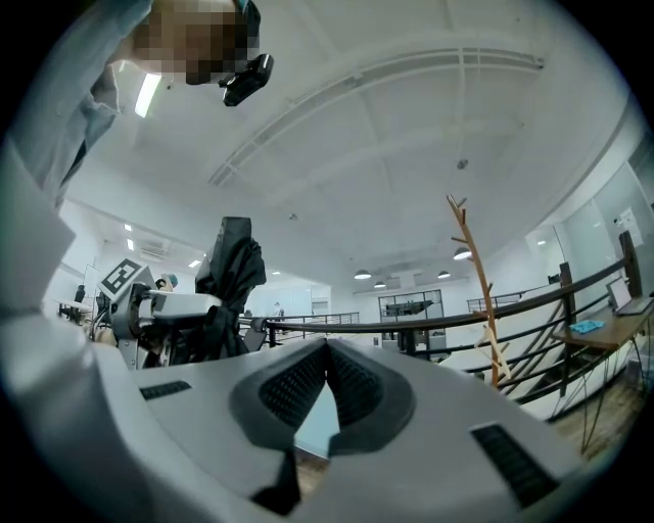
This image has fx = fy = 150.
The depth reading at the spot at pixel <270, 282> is 6.54 metres.
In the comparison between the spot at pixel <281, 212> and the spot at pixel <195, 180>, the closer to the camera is the spot at pixel <195, 180>.
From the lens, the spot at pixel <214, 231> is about 2.53 metres away.
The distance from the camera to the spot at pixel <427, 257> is 5.81 metres.
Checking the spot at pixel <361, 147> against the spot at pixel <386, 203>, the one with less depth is the spot at pixel <361, 147>.
